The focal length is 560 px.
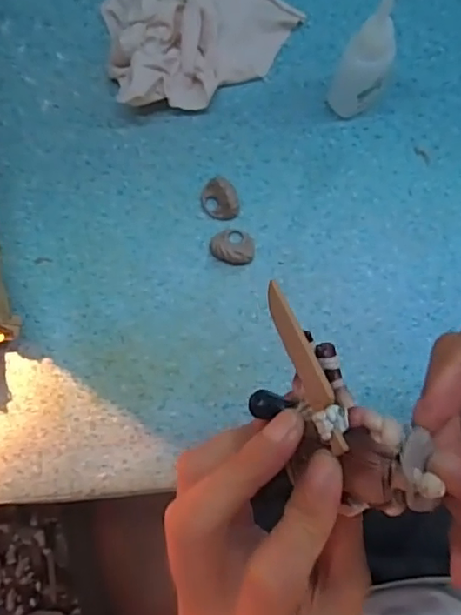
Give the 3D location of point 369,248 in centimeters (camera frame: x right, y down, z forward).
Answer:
(7.6, -3.3, 30.7)

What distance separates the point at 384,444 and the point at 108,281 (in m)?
0.192

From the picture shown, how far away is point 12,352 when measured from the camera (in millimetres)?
308

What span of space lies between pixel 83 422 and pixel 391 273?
0.605ft

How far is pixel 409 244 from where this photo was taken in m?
0.306

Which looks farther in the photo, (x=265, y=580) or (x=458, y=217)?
(x=458, y=217)

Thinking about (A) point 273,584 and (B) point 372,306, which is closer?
(A) point 273,584

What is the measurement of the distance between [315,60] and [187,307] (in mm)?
161

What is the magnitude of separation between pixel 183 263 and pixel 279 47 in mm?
138

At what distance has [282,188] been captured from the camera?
0.312 metres

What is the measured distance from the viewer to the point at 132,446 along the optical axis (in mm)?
301

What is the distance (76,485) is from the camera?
300 millimetres

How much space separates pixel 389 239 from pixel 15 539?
44.9cm

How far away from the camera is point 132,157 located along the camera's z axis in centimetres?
31.9

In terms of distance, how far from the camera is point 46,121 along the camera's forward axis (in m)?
0.324

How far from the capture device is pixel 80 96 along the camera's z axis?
0.324 metres

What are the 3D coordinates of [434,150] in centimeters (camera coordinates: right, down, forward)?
(11.4, -8.8, 31.1)

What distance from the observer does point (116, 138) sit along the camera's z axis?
1.050ft

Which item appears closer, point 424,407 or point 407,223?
point 424,407

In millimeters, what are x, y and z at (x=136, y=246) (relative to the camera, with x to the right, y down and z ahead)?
(-53, -35, 314)

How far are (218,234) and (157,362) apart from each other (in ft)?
0.255
